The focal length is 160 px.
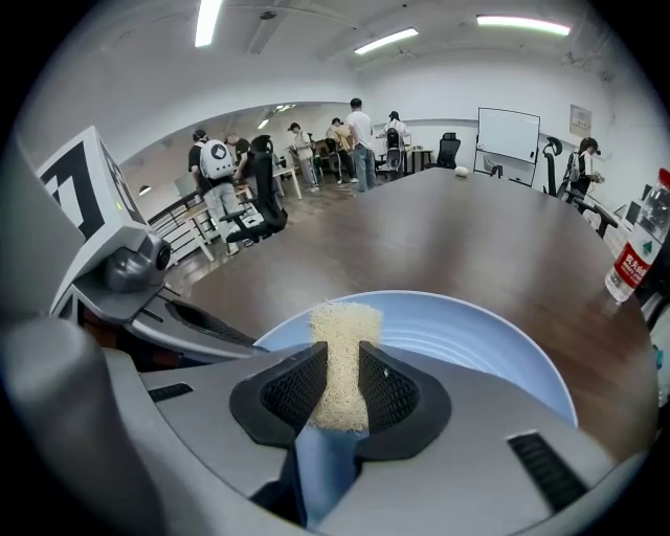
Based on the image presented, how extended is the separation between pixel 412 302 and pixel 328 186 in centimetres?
422.0

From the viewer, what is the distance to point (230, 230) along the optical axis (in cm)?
127.7

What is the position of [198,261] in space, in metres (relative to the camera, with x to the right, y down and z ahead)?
(-2.334, -0.088, 2.034)

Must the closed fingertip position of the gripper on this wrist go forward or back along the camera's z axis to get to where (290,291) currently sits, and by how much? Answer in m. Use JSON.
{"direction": "forward", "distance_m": 0.092}

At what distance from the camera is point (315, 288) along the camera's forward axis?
0.643 ft

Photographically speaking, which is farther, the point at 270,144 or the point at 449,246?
the point at 270,144

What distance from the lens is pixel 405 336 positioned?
116 millimetres

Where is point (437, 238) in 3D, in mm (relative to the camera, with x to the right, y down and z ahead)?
(151, -46, 230)

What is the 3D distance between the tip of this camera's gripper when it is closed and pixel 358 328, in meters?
0.023

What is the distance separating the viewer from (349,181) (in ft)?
12.552

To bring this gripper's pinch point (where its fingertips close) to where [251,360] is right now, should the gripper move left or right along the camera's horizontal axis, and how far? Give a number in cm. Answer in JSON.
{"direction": "left", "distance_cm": 4.0}

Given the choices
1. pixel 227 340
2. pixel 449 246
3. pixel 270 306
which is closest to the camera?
pixel 227 340

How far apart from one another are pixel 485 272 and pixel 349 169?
423.1 centimetres

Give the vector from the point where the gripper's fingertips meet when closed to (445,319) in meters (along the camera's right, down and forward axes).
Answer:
(0.089, -0.011, 0.003)

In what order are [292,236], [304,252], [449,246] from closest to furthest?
[449,246] < [304,252] < [292,236]

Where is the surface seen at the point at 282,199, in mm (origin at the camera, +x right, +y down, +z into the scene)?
(-1497, -1667, 3597)

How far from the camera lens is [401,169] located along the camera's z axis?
9.400 feet

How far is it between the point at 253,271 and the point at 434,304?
262mm

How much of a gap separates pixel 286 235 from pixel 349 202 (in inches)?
7.95

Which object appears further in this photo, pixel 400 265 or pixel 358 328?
pixel 400 265

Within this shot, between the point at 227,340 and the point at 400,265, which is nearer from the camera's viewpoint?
the point at 227,340

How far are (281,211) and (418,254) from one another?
1417 millimetres

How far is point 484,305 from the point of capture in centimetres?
12.9

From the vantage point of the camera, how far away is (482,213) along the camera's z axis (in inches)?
10.75

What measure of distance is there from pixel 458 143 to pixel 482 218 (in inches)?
135.05

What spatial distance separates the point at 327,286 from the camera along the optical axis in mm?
195

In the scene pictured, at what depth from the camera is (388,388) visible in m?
0.069
